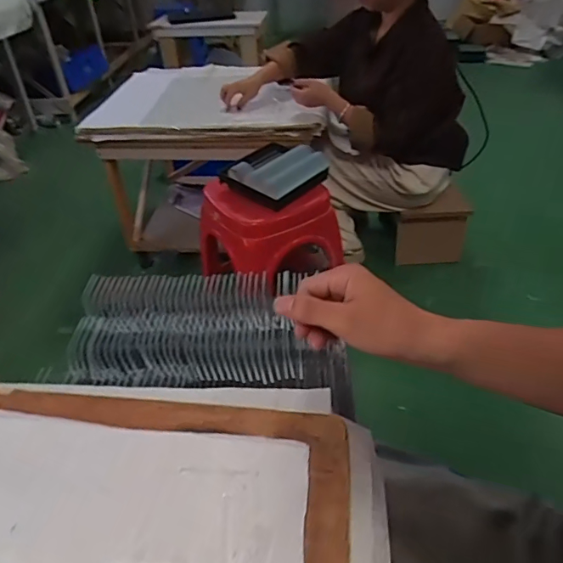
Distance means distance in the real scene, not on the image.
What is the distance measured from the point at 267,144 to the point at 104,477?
1068 millimetres

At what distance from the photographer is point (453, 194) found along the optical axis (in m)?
1.49

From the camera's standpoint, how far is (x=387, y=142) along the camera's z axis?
131.0cm

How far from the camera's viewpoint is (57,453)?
35.9 cm

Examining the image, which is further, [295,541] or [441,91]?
[441,91]

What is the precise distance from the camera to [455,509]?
1.449 feet

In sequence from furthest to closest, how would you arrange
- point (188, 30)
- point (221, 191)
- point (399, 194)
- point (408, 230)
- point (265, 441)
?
point (188, 30)
point (408, 230)
point (399, 194)
point (221, 191)
point (265, 441)

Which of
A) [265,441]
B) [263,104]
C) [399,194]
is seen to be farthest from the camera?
[399,194]

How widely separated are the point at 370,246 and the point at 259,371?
1.08m

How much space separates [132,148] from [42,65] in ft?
4.66

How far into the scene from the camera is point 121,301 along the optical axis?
756mm

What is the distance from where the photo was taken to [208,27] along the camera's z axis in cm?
224.7

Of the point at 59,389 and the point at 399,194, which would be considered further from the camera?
the point at 399,194

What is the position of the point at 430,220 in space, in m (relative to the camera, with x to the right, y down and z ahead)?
(0.499, -0.206, 1.562)

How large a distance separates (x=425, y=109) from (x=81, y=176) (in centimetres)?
205.2

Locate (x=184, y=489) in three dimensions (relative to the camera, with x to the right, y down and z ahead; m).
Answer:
(-0.067, 0.143, 0.338)

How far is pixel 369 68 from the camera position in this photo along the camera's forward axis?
3.993 ft

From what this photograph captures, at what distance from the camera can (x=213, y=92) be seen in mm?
1624

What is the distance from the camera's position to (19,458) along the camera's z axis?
35.6 cm

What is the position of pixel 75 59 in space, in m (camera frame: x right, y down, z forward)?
(-1.041, -1.126, 2.351)

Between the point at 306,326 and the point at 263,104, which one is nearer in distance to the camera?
the point at 306,326

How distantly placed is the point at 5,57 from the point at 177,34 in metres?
0.82

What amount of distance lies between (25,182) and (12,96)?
55.1cm
